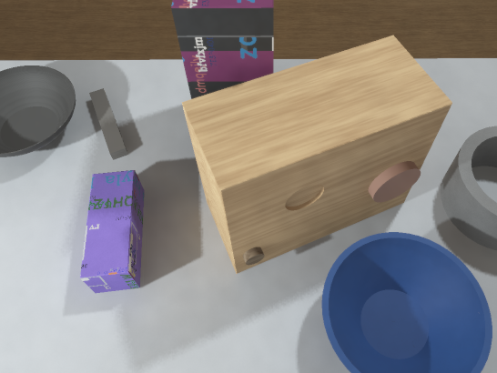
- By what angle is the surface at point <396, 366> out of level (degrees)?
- 46 degrees
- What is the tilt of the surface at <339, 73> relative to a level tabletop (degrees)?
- 0 degrees
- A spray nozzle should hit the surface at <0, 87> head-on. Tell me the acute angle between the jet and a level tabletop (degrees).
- 38 degrees
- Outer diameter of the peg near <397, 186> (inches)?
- 1.6 inches
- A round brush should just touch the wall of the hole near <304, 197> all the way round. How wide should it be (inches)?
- 1.2 inches
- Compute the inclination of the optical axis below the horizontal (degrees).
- 59 degrees
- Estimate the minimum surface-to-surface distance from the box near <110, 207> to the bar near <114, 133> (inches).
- 1.5 inches
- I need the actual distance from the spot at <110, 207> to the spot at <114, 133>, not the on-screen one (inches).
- 3.9 inches
